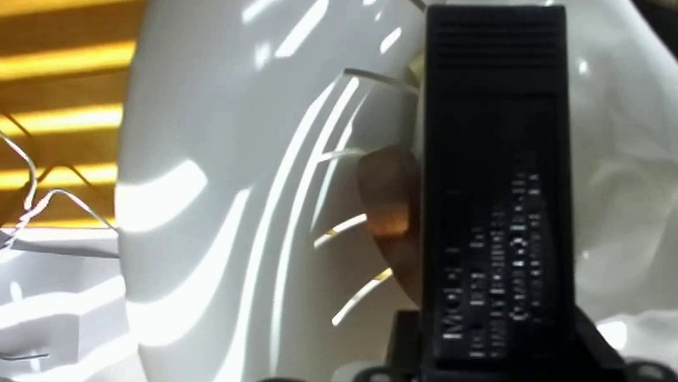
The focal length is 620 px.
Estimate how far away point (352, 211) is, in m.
0.227
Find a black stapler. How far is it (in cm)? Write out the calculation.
Pixel: (495, 191)
Edge pixels: (423, 242), (571, 241)
Apparent size = sqrt((571 - 423)^2 + (242 - 241)^2) = 148 px
Real size ≈ 3.5 cm
Depth = focal length * real size / apparent size = 620 * 3.5 / 148 = 14.7 cm
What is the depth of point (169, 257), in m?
0.141
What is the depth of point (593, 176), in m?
0.178
